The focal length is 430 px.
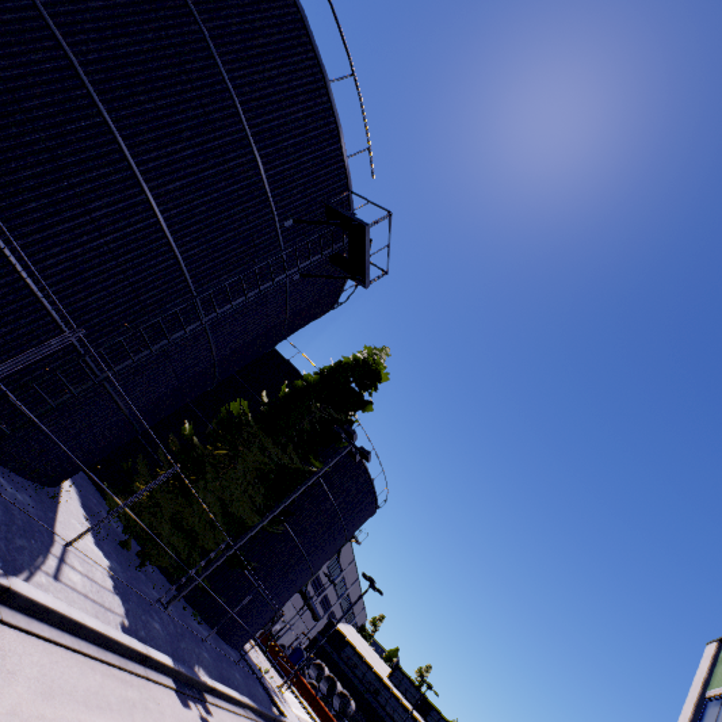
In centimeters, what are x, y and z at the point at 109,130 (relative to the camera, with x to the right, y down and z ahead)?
(-549, -504, 983)

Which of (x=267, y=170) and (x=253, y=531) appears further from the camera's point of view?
(x=253, y=531)

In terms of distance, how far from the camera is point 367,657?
56.3 m

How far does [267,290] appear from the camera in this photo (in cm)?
1448

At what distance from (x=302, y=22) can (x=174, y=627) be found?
20.1 m

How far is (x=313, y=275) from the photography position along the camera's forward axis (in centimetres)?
1510

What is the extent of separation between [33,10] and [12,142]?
8.81 ft

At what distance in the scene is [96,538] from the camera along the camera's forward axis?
49.1 feet

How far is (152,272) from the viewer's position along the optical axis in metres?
11.3

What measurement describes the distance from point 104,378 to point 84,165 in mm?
5036

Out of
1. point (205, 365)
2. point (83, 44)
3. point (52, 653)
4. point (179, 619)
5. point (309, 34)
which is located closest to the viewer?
point (52, 653)

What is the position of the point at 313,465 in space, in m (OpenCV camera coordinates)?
(-2.60, 5.83, 24.32)

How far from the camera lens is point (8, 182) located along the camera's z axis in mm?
8992

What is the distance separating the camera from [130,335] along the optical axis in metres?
11.7

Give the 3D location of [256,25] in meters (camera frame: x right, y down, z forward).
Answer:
(-2.66, -8.66, 11.44)

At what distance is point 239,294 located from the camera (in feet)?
44.8

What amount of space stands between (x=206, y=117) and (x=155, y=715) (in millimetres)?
13468

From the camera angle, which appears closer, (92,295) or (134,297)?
(92,295)

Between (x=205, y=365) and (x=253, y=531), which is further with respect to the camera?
(x=253, y=531)

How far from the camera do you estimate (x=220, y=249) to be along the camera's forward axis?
12345 mm

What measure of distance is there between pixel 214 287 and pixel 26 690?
29.8 feet

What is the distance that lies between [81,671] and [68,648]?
457mm

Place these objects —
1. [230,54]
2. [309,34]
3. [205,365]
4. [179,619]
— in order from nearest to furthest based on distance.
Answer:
[230,54], [309,34], [205,365], [179,619]
